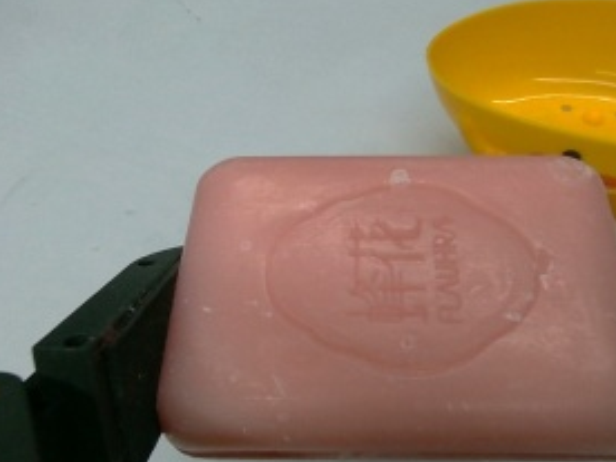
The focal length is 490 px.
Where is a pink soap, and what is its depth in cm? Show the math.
Location: (405, 324)
Endpoints: (407, 159), (407, 456)
Span in pixels = 456 − 159 = 297 px
Physical span ≈ 4.8 cm
Distance = focal length × physical span / span in pixels = 490 × 4.8 / 297 = 7.9 cm
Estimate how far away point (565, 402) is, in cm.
6.7
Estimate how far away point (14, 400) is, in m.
0.06
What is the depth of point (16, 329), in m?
0.20
